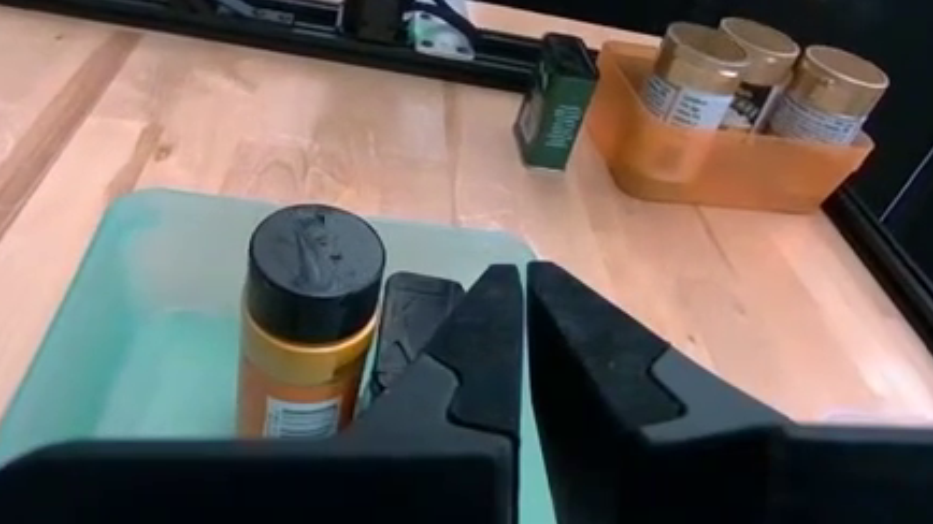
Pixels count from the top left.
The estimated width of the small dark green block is 0.043m.
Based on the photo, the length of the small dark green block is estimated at 0.095m.
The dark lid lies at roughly 0.217m from the camera.
